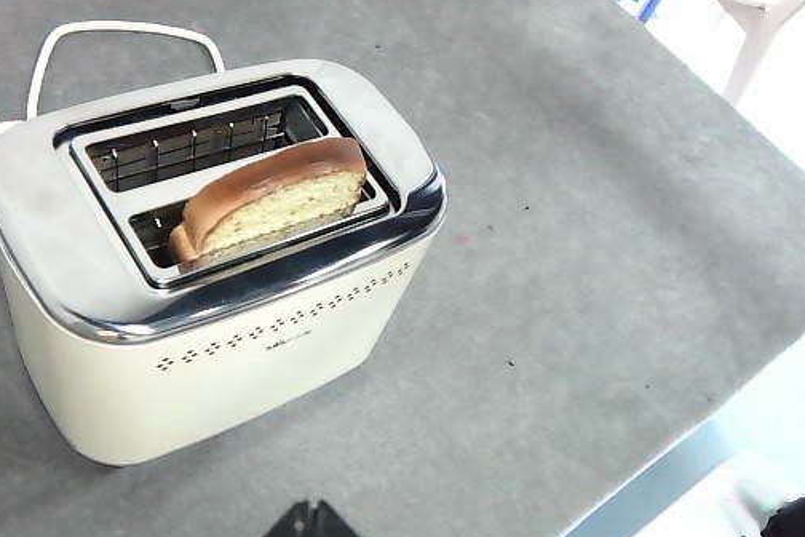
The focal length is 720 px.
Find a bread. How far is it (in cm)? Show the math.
Position in the image: (272, 197)
Endpoints: (173, 230), (365, 164)
Apparent size = sqrt((365 - 173)^2 + (230 - 164)^2) = 203 px
Actual size ≈ 10.1 cm
Depth = focal length * actual size / apparent size = 720 * 10.1 / 203 = 35.8 cm
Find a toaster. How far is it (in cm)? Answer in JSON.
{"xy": [150, 354], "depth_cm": 35.4}
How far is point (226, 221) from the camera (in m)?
0.351
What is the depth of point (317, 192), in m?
0.362
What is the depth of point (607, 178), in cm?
75.2
